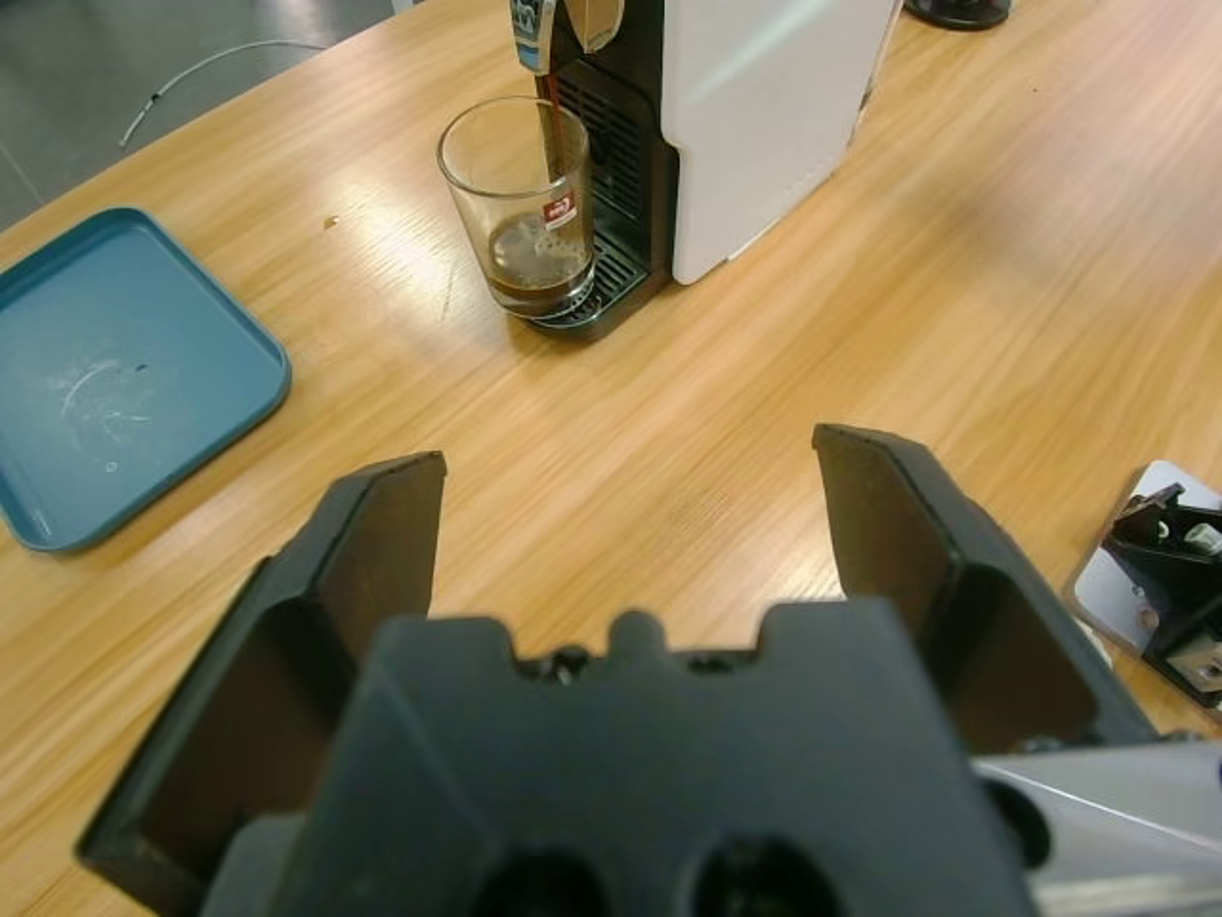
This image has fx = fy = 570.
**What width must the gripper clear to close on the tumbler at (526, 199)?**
Somewhere near 66 millimeters.

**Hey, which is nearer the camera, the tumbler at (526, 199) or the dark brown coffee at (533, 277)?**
The tumbler.

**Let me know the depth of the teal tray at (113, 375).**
Somewhere near 344 millimeters.

